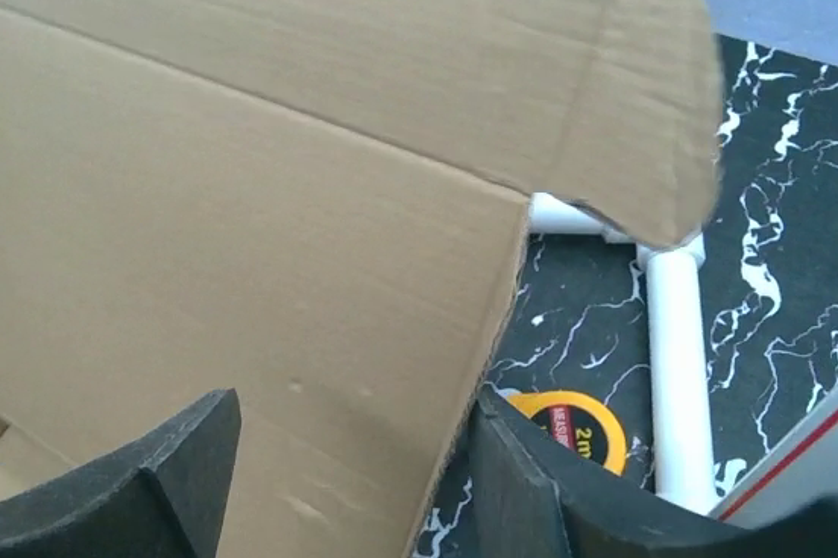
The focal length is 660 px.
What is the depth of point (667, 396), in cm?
31.6
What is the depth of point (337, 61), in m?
0.185
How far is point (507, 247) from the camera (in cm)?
17.2
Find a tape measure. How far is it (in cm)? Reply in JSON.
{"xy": [568, 411], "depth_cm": 32.1}
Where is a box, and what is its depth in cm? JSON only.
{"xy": [166, 172], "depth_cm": 22.6}
